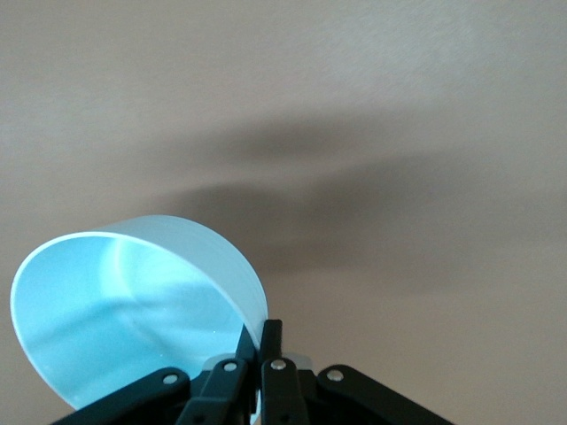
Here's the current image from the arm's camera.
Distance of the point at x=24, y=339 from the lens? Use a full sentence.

The camera is separated from the point at x=24, y=339 by 15.6 centimetres.

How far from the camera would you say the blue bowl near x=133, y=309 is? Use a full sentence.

The z-distance from the camera to the blue bowl near x=133, y=309 is 19.5 centimetres.

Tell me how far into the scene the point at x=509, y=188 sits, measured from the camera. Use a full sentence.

Along the camera's viewing axis, the point at x=509, y=188 is 25.3 centimetres out.

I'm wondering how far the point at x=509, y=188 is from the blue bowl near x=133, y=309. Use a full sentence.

Measured point to point, the blue bowl near x=133, y=309 and the point at x=509, y=188 are 27.1 centimetres apart.

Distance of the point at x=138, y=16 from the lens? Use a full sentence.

The point at x=138, y=16 has a depth from the camera of 25.5 centimetres.

